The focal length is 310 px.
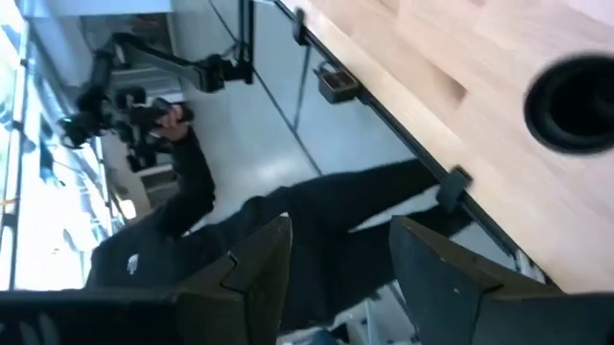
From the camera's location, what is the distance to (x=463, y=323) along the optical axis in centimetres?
6.2

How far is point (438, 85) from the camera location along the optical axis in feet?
1.140

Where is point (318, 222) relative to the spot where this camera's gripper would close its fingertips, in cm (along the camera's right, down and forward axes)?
(1.2, 9.3, 60.9)

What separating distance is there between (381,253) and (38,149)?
4.661 m

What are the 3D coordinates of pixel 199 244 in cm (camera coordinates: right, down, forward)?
(-23.8, 15.2, 66.7)

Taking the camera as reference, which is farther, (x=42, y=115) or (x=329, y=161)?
(x=42, y=115)

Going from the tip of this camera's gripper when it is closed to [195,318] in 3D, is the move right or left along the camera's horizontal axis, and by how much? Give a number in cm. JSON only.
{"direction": "left", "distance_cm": 2.5}

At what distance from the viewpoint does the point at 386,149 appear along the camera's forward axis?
1761mm

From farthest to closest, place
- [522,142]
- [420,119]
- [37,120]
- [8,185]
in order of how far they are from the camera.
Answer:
[37,120] > [8,185] > [420,119] > [522,142]

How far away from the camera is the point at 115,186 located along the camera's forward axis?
448.9cm

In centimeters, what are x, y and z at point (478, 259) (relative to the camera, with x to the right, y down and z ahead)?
(3.8, 1.9, 6.9)

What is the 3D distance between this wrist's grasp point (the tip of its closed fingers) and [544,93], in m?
0.246

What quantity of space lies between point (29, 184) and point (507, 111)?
15.229 feet

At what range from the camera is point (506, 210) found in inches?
12.45

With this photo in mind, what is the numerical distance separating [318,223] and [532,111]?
1.686ft

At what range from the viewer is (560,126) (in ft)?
0.815

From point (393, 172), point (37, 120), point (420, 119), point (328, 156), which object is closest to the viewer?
point (420, 119)

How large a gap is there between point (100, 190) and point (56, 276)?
129.2 centimetres

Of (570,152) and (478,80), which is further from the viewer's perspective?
(478,80)

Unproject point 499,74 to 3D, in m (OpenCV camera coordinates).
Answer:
(0.176, -0.093, 0.285)

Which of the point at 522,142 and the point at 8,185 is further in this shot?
the point at 8,185

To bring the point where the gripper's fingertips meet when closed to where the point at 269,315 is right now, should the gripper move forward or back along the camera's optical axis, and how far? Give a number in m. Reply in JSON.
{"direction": "back", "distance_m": 0.033}

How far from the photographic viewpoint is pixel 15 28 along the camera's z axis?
13.352 feet

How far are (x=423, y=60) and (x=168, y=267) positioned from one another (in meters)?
0.587

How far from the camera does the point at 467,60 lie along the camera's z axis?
308mm

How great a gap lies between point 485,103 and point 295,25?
41.3cm

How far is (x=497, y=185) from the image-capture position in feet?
1.040
